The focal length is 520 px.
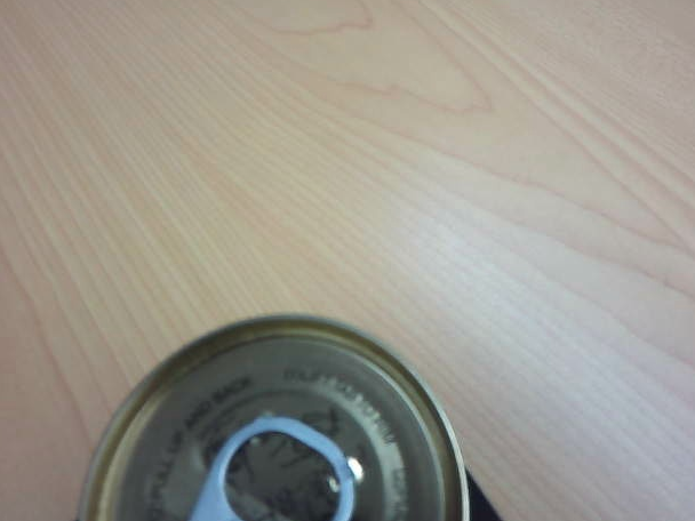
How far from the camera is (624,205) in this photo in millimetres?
192

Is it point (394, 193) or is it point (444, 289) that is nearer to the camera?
point (444, 289)

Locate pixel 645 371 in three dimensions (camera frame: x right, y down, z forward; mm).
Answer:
(92, 34, 160)

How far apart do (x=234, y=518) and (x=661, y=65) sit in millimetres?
248

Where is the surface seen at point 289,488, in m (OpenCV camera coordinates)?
(-0.009, 0.034, 0.079)

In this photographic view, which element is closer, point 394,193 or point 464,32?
point 394,193

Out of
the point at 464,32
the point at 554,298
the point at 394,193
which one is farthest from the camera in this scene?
the point at 464,32

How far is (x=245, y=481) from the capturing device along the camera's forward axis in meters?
0.08

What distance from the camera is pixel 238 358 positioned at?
9.0cm

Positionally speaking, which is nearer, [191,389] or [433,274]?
[191,389]

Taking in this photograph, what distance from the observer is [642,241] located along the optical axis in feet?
0.60

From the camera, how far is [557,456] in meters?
0.15

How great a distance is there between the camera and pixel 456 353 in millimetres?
165

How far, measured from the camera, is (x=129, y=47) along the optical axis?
0.25 m

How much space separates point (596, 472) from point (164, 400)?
0.12m

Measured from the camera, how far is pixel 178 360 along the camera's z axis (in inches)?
3.51

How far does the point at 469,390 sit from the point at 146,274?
116 millimetres

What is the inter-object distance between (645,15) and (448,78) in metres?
0.10

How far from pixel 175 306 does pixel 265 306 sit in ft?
0.10

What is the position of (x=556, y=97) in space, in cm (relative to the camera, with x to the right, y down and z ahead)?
(8.8, -6.9, 22.0)

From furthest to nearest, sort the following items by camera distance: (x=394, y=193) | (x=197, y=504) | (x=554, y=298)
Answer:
(x=394, y=193)
(x=554, y=298)
(x=197, y=504)

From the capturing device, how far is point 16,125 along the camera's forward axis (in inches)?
8.82

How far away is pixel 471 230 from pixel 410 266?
1.07 inches
